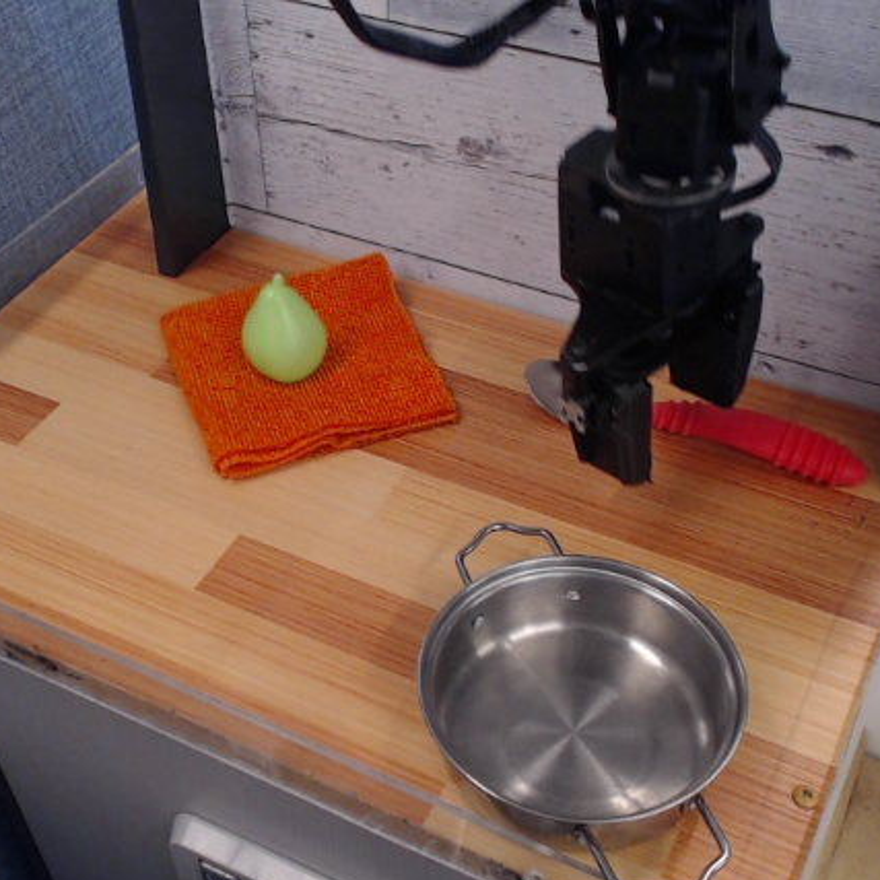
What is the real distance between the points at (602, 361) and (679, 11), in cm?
12.1
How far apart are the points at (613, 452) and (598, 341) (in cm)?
5.3
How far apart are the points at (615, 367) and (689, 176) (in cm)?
6.6
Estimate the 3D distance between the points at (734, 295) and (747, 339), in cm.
1.8
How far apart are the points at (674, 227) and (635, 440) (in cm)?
7.4
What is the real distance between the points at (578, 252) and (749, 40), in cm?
9.4
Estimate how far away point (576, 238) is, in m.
0.421
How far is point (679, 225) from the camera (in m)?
0.389
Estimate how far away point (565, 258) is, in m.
0.430
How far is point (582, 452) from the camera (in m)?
0.450
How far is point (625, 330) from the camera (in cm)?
40.6
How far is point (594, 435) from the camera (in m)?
0.445
